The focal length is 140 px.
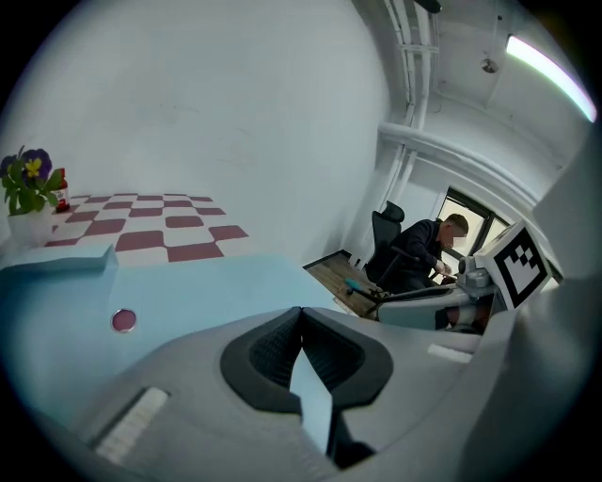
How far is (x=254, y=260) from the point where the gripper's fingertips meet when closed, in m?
0.155

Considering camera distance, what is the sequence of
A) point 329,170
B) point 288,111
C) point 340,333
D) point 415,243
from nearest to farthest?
point 340,333 < point 288,111 < point 415,243 < point 329,170

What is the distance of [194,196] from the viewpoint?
0.444m

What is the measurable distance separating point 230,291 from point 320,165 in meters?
1.027

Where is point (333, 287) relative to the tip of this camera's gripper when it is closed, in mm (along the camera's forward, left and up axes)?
(1385, -353, -459)

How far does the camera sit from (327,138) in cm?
86.7

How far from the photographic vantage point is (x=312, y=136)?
0.766 m

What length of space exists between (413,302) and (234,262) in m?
0.243

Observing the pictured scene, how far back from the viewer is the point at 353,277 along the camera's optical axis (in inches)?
71.91

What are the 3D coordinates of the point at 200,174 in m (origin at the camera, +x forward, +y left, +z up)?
(0.451, 0.383, 0.255)

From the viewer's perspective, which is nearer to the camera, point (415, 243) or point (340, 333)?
point (340, 333)

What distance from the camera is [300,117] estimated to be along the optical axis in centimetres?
62.8

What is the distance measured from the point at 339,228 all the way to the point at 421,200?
1265mm

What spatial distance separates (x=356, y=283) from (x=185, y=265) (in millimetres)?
1808

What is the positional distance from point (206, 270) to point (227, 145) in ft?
1.772

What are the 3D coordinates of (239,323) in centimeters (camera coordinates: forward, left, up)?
(7.1, 3.5, -4.7)

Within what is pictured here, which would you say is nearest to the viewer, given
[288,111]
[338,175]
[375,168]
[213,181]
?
[213,181]

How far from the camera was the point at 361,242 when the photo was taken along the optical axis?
2.044 meters

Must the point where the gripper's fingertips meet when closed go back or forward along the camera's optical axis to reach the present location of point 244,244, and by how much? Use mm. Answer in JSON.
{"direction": "forward", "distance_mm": 163}

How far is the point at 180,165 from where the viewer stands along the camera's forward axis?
1.238 feet

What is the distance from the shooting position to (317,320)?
81mm

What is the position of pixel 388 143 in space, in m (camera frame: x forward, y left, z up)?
(1.582, -1.247, 1.378)

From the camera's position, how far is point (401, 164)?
1519mm

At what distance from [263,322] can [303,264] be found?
1.460 metres

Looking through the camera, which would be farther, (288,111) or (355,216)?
(355,216)

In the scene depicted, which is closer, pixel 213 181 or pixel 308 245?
pixel 213 181

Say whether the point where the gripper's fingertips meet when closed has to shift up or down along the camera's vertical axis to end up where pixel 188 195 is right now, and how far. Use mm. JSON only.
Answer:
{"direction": "up", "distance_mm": 222}
